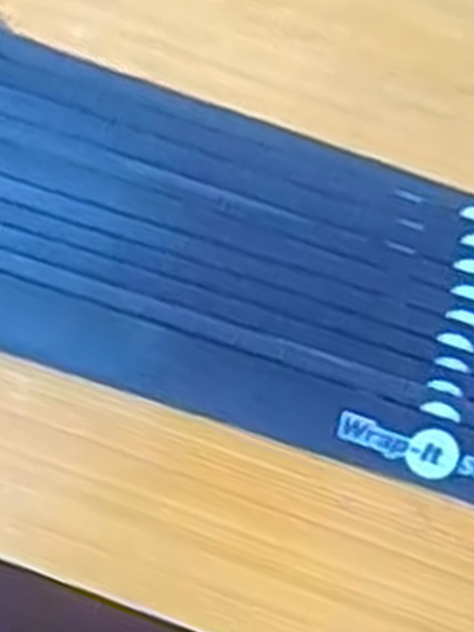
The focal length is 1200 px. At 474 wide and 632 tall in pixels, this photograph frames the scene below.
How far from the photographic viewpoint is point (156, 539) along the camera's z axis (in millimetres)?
327

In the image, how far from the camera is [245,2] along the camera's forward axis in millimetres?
320

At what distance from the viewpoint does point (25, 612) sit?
826 mm

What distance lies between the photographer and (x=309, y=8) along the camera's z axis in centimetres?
32.1

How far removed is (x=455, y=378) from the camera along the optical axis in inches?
12.01

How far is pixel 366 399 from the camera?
30.7cm

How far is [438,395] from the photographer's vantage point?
1.000 ft

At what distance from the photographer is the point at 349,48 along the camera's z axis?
0.32 m

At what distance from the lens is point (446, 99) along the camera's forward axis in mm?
319

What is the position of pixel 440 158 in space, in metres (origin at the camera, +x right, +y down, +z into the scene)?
(0.054, -0.042, 0.316)

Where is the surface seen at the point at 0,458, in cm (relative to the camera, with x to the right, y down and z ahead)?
(-6.1, 3.6, 31.7)
